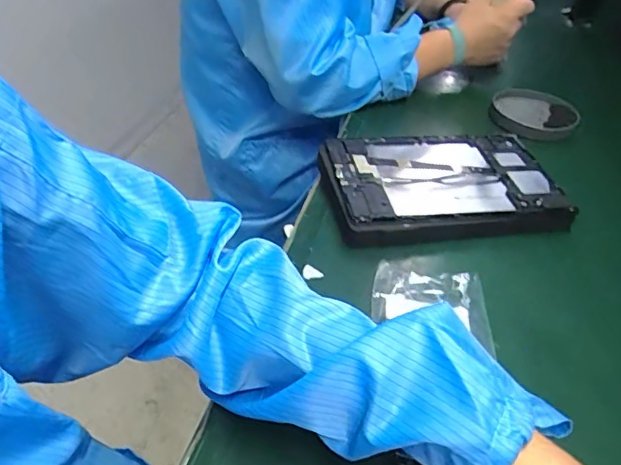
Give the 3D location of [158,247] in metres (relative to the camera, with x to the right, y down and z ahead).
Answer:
(-0.095, 0.009, 0.307)

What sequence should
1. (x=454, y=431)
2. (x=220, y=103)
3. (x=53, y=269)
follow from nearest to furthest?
(x=454, y=431)
(x=53, y=269)
(x=220, y=103)

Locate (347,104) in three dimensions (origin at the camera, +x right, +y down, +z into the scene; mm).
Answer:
(51, -176, 681)

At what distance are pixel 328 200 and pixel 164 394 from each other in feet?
2.59

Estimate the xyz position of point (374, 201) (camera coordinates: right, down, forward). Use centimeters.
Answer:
(6.3, -3.1, 49.4)

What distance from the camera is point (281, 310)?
0.987 feet

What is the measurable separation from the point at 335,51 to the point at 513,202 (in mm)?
291

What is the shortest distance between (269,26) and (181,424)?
2.792ft

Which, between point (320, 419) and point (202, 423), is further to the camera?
point (202, 423)

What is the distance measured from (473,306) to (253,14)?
46.6 cm

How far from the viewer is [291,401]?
0.916 feet

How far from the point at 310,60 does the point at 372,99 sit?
101 millimetres

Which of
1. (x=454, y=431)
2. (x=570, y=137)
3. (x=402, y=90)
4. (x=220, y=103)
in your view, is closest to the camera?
(x=454, y=431)

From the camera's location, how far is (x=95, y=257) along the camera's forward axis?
0.27m

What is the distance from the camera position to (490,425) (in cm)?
23.4

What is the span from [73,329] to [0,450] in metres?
0.08

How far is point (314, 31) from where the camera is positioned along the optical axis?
2.042 feet

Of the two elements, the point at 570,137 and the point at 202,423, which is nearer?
the point at 202,423

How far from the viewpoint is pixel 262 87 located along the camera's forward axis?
76.0 centimetres

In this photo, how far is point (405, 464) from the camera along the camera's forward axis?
1.061 feet

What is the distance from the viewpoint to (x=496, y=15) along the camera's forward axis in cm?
72.3

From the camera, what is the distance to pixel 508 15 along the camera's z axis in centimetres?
73.0

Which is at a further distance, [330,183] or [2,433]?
[330,183]
